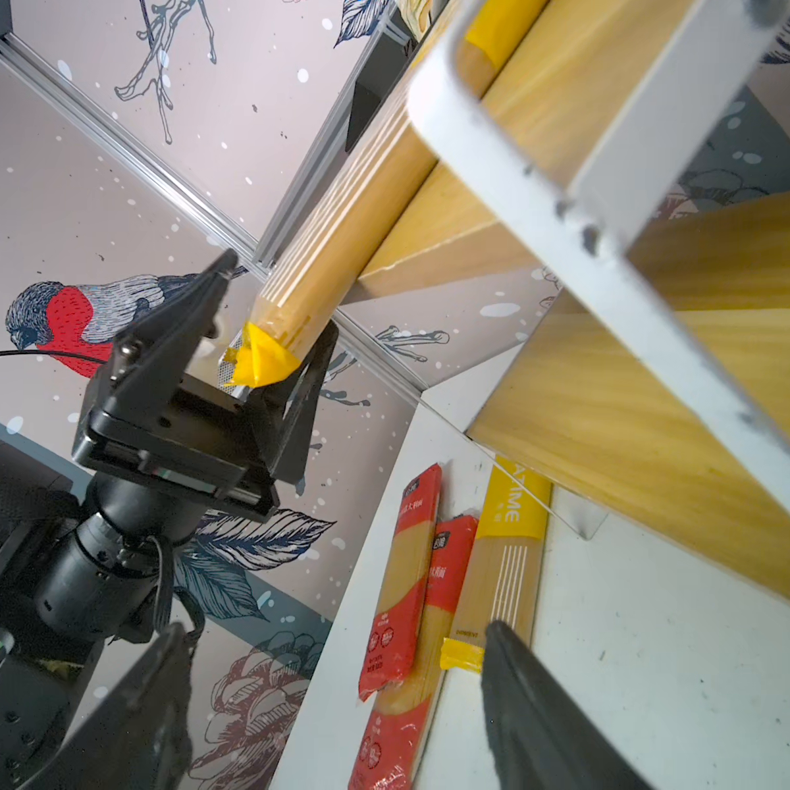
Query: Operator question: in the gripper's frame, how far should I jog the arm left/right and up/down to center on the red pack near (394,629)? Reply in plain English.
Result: The alignment correction needed for the red pack near (394,629) in the end effector's frame is 6.6 cm right and 35.6 cm down.
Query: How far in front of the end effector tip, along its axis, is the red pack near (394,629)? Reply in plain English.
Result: In the gripper's forward direction, the gap from the tips to the red pack near (394,629) measures 26.4 cm.
